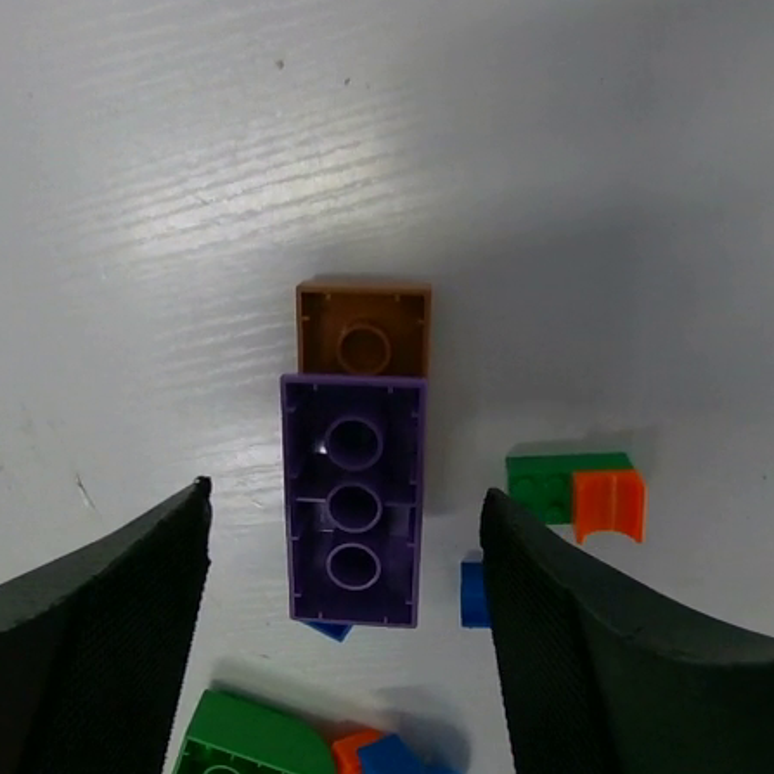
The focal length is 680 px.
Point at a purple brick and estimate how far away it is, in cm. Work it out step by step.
Position in the image: (355, 515)
Edge pixels: (286, 497), (421, 502)
Size in pixels = √((421 - 286)² + (502 - 497)²) = 135 px
Real size ≈ 3.1 cm
Distance = focal length × real size / size in pixels = 680 × 3.1 / 135 = 15.6 cm
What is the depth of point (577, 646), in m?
0.077
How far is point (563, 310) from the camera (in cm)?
16.5
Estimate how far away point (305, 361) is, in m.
0.164
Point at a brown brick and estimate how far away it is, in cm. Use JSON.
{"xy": [366, 328], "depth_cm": 15.9}
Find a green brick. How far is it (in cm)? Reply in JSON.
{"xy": [241, 767], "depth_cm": 20.5}
